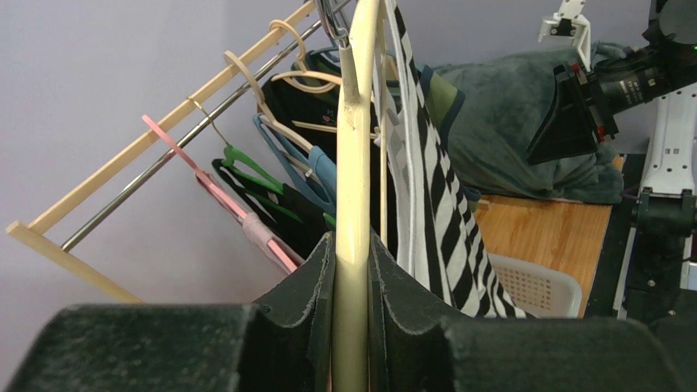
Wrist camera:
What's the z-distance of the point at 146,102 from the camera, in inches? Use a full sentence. Relative to the camera, the point at 146,102 sits at a depth of 26.9 inches.
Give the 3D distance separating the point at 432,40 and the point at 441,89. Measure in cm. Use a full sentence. The Euclidean distance from the point at 432,40 to the point at 441,89 measures 50.6 centimetres.
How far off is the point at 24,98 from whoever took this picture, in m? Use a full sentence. Looking through the camera, the point at 24,98 is about 0.556 metres away.
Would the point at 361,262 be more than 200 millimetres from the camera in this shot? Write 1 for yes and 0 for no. 0
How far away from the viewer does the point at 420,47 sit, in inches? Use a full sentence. Looking through the camera, the point at 420,47 is about 38.5 inches away.
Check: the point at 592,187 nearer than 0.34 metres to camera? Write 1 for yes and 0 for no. 0
